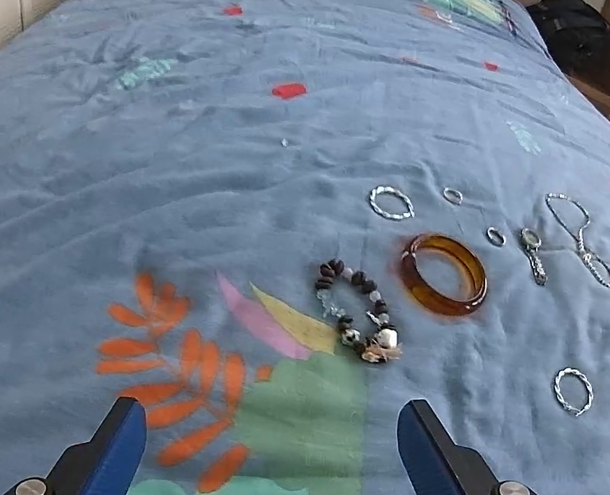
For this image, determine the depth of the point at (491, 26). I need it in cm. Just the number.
115.5
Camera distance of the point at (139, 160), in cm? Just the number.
36.1
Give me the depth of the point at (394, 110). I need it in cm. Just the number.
51.7
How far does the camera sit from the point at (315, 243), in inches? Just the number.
12.8
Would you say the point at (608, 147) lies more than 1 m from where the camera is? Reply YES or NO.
NO
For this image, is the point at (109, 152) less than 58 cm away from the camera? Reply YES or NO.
YES
